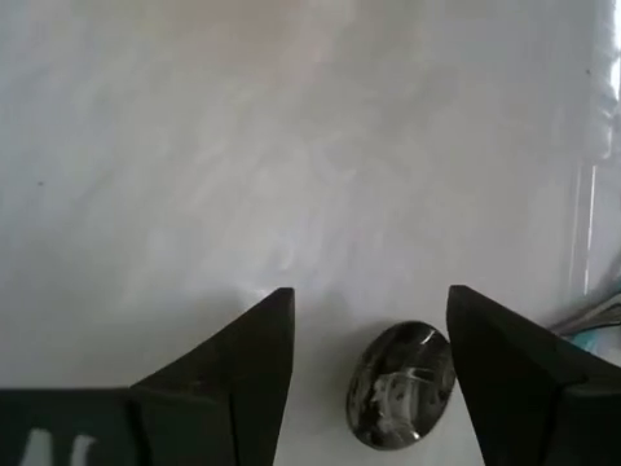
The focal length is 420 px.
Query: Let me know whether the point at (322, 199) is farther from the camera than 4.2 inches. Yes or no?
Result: Yes
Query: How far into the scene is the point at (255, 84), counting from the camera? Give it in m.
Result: It's roughly 0.153 meters from the lens.
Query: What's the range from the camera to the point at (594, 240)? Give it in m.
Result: Approximately 0.211 meters.
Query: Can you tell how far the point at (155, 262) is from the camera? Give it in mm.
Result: Roughly 129 millimeters.
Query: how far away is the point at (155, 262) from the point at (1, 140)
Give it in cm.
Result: 5.4 centimeters or so.
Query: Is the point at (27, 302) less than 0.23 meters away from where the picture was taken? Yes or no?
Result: Yes
